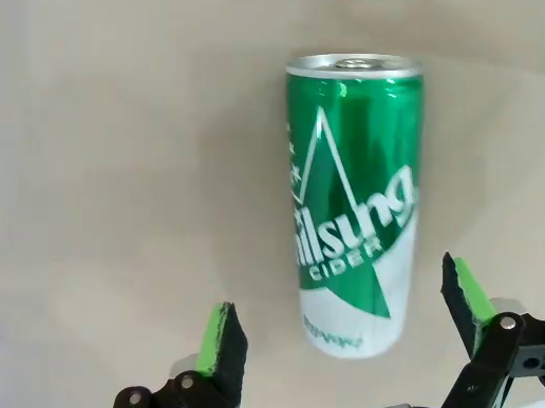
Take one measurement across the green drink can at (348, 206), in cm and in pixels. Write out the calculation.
Physical span ≈ 4.5 cm
Edges: (295, 206), (416, 206)
Span in the image = 416 - 295 = 121 px
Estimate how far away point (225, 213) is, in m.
0.189
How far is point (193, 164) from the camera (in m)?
0.176
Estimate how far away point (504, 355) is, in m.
0.075
